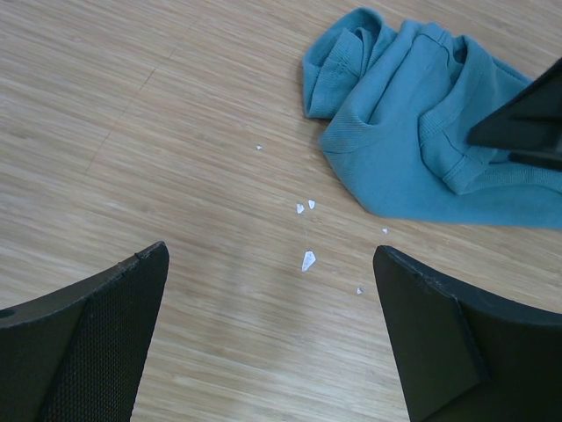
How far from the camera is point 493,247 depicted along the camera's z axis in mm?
301

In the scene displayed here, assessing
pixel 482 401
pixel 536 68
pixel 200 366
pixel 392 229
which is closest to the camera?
pixel 482 401

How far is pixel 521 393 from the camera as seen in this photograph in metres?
0.065

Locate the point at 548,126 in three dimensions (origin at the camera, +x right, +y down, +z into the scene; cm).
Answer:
(17.3, -5.6, 22.2)

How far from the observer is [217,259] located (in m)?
0.251

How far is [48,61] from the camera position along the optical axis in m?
0.261

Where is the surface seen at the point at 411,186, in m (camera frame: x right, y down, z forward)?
(0.106, -0.021, 0.282)

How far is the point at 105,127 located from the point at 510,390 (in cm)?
27.9

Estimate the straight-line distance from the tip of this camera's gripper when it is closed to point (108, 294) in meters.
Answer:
0.070

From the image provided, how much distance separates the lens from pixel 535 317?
7.2 cm

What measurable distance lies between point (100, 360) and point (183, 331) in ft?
0.491

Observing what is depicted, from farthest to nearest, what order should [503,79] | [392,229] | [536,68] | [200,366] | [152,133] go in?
[536,68] → [503,79] → [392,229] → [152,133] → [200,366]

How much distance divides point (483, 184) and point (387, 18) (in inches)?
7.38

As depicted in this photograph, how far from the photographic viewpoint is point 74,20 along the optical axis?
0.896 ft

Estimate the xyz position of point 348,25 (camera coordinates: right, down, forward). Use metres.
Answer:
(0.058, -0.164, 0.299)

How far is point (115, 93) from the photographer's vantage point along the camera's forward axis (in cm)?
26.5

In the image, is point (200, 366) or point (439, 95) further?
point (439, 95)

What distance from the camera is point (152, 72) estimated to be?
0.276 m

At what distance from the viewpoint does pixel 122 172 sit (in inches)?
9.94

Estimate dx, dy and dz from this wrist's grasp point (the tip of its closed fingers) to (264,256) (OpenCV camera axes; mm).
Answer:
(-10, 14, 110)

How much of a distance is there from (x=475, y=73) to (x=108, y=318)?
336 mm

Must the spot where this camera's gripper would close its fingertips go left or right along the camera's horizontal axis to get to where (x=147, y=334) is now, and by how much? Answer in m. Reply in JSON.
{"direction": "left", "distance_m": 0.046}

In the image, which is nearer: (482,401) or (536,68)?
(482,401)

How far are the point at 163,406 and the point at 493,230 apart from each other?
0.300 meters

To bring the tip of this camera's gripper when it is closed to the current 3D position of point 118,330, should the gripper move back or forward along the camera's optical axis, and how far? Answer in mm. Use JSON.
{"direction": "back", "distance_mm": 46}

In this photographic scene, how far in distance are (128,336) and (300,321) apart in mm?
161
